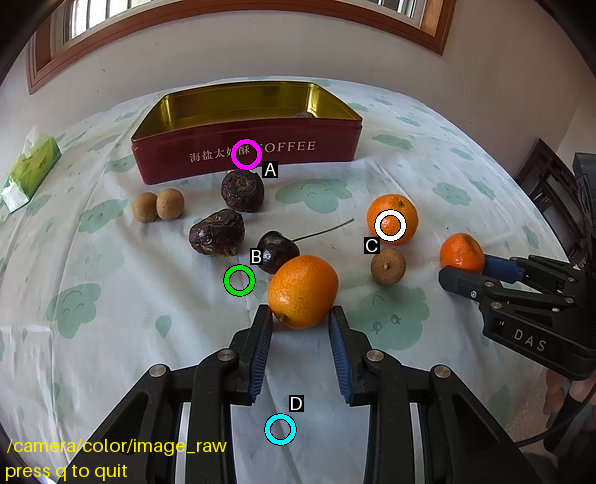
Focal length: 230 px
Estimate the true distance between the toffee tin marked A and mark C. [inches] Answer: 6
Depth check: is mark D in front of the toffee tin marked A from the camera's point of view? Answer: Yes.
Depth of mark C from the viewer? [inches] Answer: 6
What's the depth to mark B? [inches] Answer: 6
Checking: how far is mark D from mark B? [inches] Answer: 4
